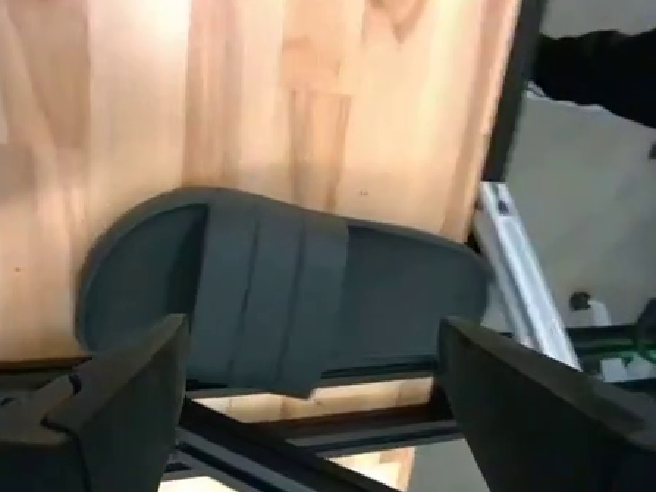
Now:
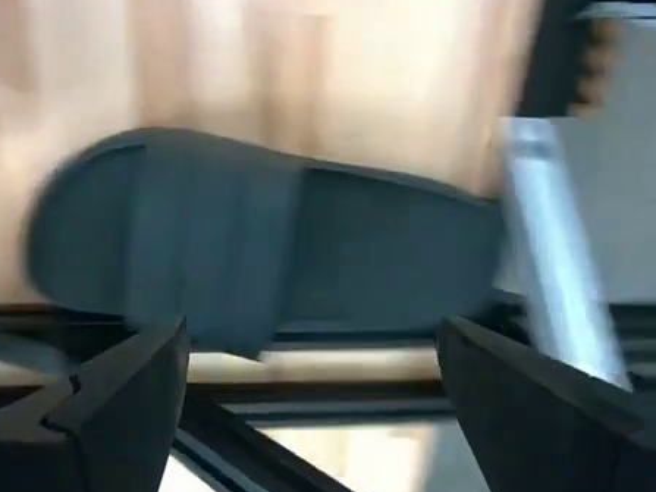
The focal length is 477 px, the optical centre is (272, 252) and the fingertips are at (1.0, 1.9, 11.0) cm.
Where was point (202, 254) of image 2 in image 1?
[264, 304]
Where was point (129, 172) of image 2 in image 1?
[185, 227]
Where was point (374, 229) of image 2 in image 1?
[394, 280]
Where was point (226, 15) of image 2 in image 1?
[266, 91]
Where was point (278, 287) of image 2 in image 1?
[327, 331]
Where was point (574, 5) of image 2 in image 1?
[519, 89]
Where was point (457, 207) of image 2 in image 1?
[455, 259]
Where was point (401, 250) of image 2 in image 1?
[415, 297]
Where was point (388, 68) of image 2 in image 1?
[396, 141]
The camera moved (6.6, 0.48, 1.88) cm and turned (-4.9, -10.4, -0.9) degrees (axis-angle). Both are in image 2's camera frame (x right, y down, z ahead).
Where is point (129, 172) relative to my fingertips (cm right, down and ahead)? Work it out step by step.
In image 1: (185, 227)
Lens distortion: small
Without the rotation = (185, 227) rotated by (4.9, 10.4, 0.9) degrees = (273, 186)
Shift in x = 273 − 129 = 144 px
Pixels from centre = 273 − 272 = 1 px
Depth = (focal length × move right − pixels from centre × move ahead) / shift = (477 × 6.6 − 1 × 1.88) / 144 = (3148.2 − 1.88) / 144 = 3146.32 / 144 = 21.8 cm
Right of the camera = (x − centre x) × depth / focal length = (129 − 272) × 21.8 / 477 = -6.5 cm
Down from the camera = (y − centre y) × depth / focal length = (172 − 252) × 21.8 / 477 = -3.7 cm
From the fingertips = (right, down, depth) − fingertips = (-6.5, -3.7, 21.8) − (1.0, 1.9, 11.0) = (-7.5, -5.6, 10.8) cm
Between the fingers? no
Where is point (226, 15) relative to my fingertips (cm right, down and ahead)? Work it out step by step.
In image 1: (266, 91)
Lens distortion: small
Without the rotation = (266, 91) rotated by (4.9, 10.4, 0.9) degrees = (358, 42)
Shift in x = 358 − 226 = 132 px
Pixels from centre = 358 − 272 = 86 px
Depth = (focal length × move right − pixels from centre × move ahead) / shift = (477 × 6.6 − 86 × 1.88) / 132 = (3148.2 − 161.68) / 132 = 2986.52 / 132 = 22.6 cm
Right of the camera = (x − centre x) × depth / focal length = (226 − 272) × 22.6 / 477 = -2.2 cm
Down from the camera = (y − centre y) × depth / focal length = (15 − 252) × 22.6 / 477 = -11.2 cm
From the fingertips = (right, down, depth) − fingertips = (-2.2, -11.2, 22.6) − (1.0, 1.9, 11.0) = (-3.2, -13.1, 11.6) cm
Between the fingers? no
